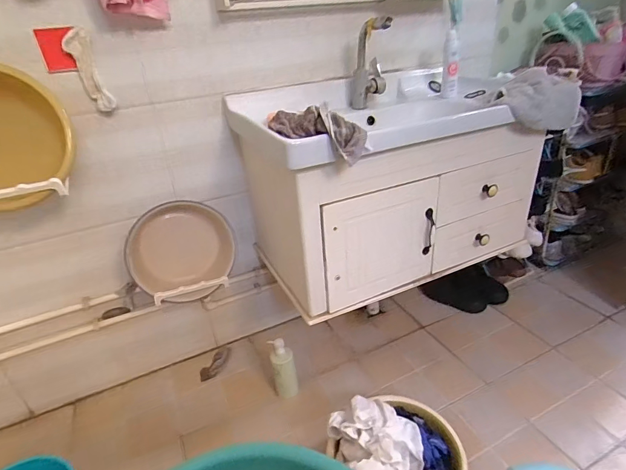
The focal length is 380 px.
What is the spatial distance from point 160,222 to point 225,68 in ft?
1.563

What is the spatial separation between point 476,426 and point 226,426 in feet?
2.422

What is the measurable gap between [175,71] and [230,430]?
103.8cm

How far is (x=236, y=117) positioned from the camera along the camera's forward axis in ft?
3.362

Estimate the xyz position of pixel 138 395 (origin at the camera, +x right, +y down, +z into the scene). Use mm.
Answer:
(-606, 557, 1322)

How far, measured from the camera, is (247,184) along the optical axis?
1.212m

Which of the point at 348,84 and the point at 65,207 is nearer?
the point at 65,207

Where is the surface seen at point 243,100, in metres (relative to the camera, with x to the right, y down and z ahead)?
(-0.192, -0.372, 1.056)

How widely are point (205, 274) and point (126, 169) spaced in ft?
1.190

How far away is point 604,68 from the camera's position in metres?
1.329

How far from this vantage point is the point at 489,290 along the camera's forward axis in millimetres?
1612

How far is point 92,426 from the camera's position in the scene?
1.240m

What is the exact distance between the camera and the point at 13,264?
3.424 ft

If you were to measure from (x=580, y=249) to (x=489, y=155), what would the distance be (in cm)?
112.4

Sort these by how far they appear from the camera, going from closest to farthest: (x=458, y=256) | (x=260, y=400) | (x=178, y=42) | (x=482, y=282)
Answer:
1. (x=178, y=42)
2. (x=458, y=256)
3. (x=260, y=400)
4. (x=482, y=282)

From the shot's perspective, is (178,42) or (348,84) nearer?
(178,42)

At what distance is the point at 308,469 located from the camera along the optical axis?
0.492 m

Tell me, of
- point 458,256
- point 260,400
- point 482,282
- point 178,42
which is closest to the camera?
point 178,42

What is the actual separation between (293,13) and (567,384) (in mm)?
1395

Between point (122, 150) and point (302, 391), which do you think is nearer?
point (122, 150)

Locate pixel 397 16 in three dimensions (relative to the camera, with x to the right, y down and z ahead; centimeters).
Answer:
(25.4, -65.4, 114.6)

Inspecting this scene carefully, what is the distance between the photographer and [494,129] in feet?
3.199

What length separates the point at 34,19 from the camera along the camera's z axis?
33.78 inches
